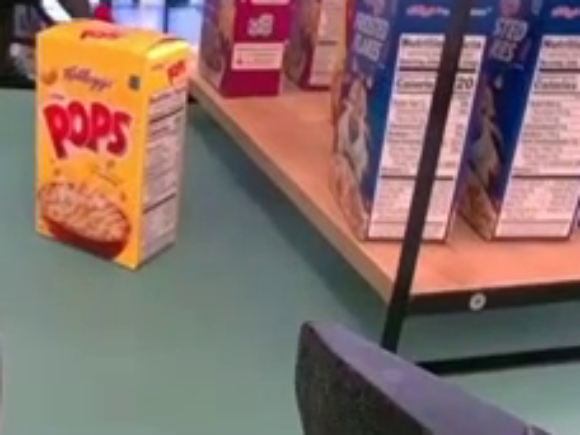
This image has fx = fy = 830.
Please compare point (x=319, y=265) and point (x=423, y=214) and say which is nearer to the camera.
Point (x=423, y=214)
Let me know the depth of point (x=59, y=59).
42.2 cm
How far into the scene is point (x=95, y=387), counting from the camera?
35.9 cm
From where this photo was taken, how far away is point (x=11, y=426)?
32.7 cm
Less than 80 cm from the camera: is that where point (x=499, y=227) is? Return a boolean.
True
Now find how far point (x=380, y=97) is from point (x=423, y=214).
6.5 cm
